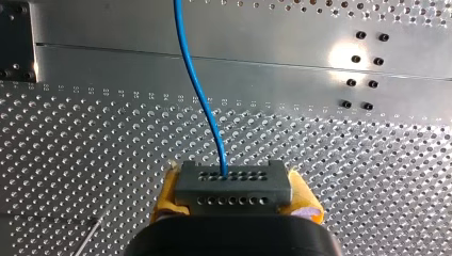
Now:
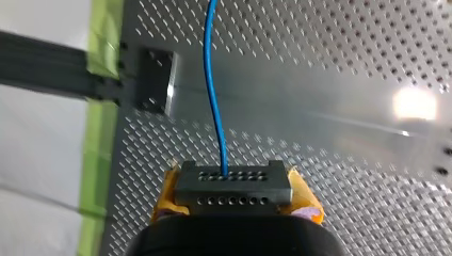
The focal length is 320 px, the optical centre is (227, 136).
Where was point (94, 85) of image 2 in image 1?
out of view
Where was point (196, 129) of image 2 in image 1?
[78, 93]
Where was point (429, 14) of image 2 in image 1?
out of view
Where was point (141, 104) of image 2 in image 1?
[3, 72]
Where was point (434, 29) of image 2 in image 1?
out of view
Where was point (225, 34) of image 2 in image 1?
out of view
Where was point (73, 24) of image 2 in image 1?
out of view
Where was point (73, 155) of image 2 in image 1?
out of view
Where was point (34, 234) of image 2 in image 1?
out of view
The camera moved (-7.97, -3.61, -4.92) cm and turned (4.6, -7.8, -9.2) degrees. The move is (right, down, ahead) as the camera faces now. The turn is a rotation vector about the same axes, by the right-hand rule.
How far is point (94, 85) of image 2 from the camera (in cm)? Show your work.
Match in image 1: out of view, so can't triangulate
Estimated depth ≈ 52.0 cm
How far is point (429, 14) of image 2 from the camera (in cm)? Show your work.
Match in image 1: out of view, so can't triangulate
Estimated depth ≈ 41.6 cm
